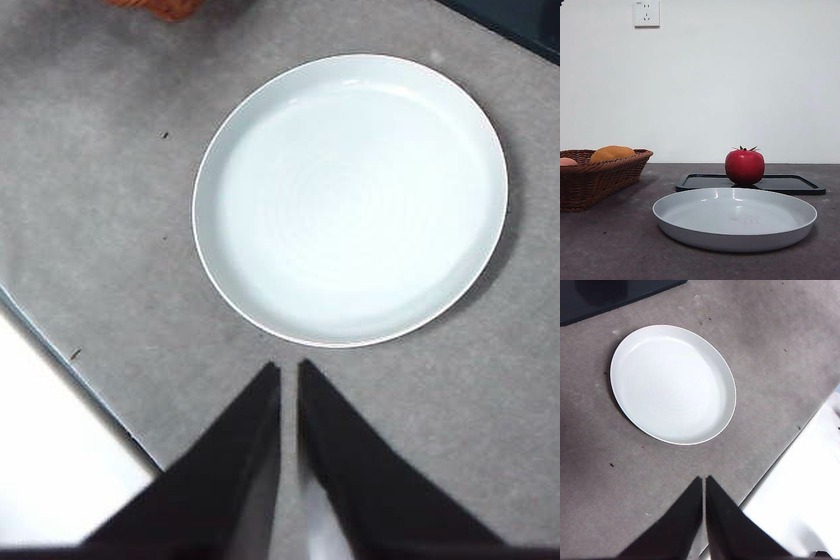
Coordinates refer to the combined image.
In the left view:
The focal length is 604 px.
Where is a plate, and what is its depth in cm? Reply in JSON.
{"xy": [352, 198], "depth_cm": 36.8}
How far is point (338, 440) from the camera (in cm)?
8.9
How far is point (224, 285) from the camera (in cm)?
35.9
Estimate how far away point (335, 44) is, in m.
0.41
